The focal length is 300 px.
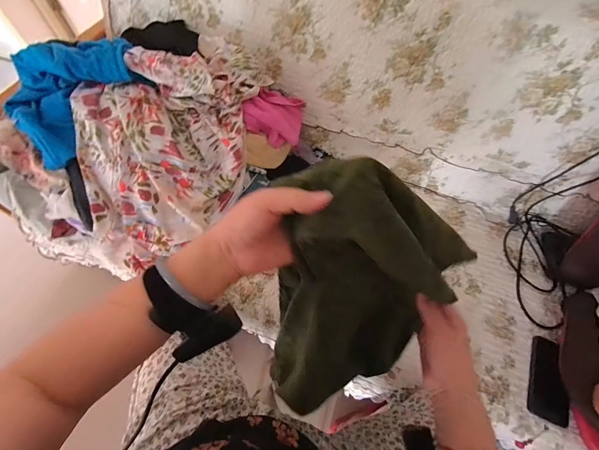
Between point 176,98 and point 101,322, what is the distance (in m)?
0.491

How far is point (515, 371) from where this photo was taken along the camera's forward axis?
0.658m

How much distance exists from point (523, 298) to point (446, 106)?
501mm

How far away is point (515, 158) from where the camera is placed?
0.721 metres

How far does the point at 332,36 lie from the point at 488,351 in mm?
806

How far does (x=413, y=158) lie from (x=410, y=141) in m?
0.047

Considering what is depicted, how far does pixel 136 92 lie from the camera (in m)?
0.606

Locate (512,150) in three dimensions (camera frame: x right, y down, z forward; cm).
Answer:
(51.4, -18.0, 71.2)

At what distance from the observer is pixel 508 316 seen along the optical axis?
2.329 feet

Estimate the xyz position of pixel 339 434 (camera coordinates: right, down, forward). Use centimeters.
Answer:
(7.2, 37.1, 52.5)

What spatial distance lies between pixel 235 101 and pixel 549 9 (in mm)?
635

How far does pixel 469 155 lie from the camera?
2.475ft

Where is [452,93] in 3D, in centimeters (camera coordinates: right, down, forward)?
(35.5, -30.3, 68.6)

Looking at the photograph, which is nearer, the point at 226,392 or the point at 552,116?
the point at 226,392

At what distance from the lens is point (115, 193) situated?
1.993ft

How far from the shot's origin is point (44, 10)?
4.726 ft

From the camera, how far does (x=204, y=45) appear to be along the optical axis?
76.0cm

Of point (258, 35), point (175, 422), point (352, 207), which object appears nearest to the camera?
point (352, 207)

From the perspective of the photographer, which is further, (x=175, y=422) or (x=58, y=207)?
(x=58, y=207)

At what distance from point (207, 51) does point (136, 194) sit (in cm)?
42.7

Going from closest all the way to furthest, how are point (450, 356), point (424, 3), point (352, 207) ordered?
point (352, 207) → point (450, 356) → point (424, 3)

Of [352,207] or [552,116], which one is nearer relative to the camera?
[352,207]

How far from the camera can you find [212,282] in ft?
0.940
